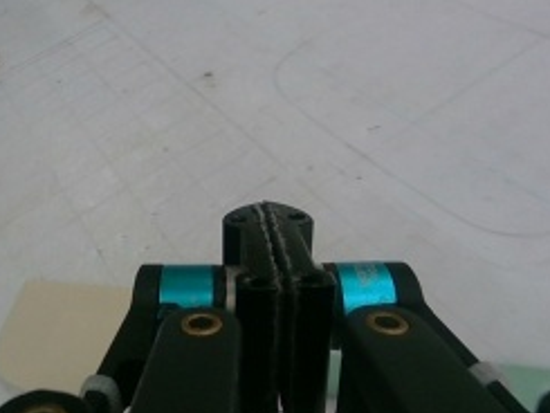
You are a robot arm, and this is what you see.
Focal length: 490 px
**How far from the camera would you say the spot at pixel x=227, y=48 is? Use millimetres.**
250 millimetres

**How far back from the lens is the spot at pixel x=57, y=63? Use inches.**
10.6 inches

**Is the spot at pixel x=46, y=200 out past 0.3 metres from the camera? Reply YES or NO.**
NO

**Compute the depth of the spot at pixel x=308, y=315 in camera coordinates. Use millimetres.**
75 millimetres

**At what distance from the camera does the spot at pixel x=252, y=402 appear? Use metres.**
0.077 metres

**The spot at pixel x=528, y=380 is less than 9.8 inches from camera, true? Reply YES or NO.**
YES

